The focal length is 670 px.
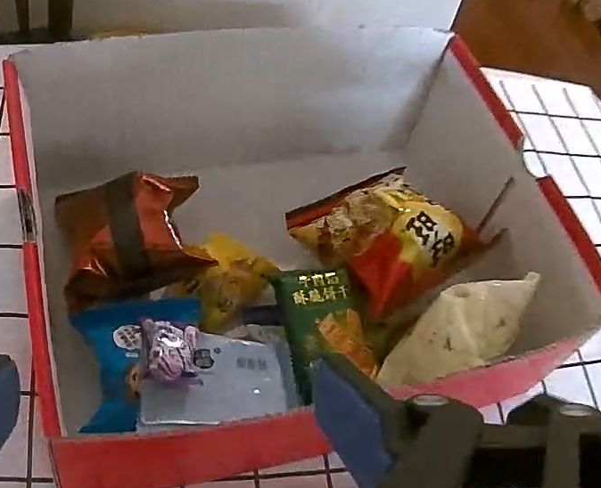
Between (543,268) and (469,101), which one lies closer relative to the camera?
(543,268)

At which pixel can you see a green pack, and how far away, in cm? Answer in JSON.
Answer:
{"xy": [323, 319], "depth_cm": 34.9}

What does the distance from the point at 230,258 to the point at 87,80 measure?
4.90 inches

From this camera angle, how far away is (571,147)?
55.2 cm

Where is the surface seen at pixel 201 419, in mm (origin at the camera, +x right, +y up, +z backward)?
(-43, -80, -295)

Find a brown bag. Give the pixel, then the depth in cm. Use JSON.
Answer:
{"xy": [127, 234], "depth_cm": 32.3}

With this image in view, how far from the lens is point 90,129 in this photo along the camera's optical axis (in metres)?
0.369

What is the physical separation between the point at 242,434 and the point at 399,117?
283 mm

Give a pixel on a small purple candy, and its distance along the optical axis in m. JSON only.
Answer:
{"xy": [167, 350], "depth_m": 0.294}

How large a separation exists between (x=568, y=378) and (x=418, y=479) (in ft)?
1.218

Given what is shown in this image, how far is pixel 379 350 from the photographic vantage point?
36.9cm

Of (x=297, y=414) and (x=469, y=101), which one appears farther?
(x=469, y=101)

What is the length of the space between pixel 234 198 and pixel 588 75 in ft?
6.737

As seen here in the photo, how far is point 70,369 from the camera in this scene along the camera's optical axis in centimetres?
32.3

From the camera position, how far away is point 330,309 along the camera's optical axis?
0.354 meters

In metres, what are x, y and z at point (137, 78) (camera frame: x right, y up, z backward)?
(-0.089, 0.092, -0.356)

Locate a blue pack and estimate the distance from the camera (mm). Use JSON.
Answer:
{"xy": [118, 337], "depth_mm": 312}

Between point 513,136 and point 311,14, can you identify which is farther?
point 311,14

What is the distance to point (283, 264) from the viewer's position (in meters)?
0.407

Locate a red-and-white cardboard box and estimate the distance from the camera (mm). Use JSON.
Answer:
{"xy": [479, 96], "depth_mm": 394}

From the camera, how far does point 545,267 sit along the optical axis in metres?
0.363

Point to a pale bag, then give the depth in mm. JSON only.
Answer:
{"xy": [465, 328], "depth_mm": 319}

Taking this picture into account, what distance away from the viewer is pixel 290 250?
0.414 meters
